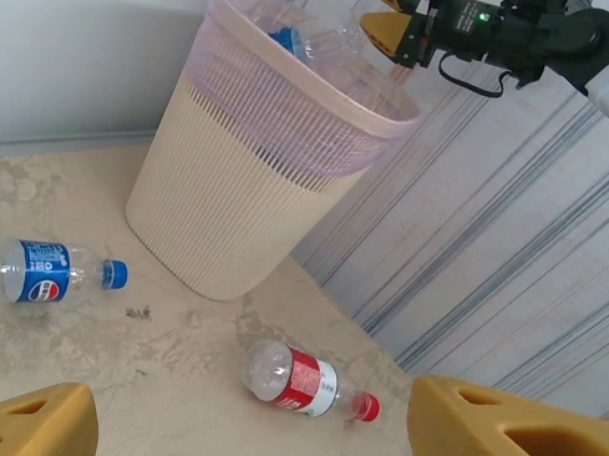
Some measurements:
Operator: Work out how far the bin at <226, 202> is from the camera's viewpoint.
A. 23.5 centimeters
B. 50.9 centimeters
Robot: B
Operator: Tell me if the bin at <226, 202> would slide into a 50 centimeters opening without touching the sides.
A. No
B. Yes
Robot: B
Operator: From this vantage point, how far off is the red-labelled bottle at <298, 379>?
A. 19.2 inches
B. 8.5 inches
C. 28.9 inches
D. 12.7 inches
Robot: A
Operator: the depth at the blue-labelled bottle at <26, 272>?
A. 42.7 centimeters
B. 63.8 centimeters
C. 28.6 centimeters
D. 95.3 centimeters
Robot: A
